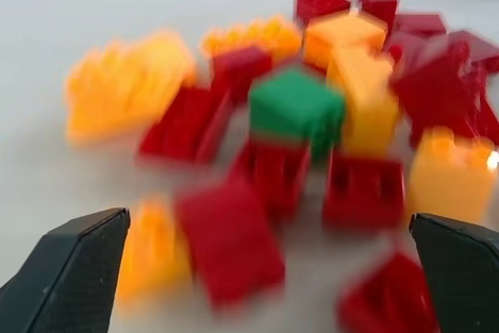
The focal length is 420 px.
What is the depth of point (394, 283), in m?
0.141
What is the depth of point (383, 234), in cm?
17.1
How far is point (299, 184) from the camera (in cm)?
17.3
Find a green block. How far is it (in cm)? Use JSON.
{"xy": [295, 106], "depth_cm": 19.2}
